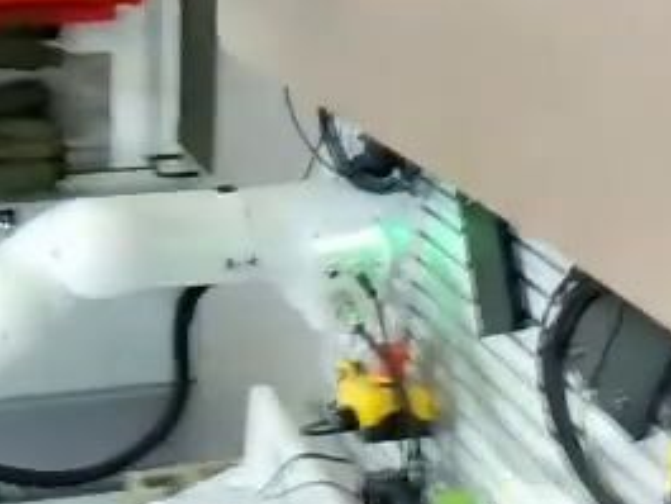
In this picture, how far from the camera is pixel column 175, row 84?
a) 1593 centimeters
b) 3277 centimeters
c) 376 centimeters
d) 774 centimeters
c) 376 centimeters
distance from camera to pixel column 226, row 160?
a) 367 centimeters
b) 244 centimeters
a) 367 centimeters
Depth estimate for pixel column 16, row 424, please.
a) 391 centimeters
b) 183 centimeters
a) 391 centimeters
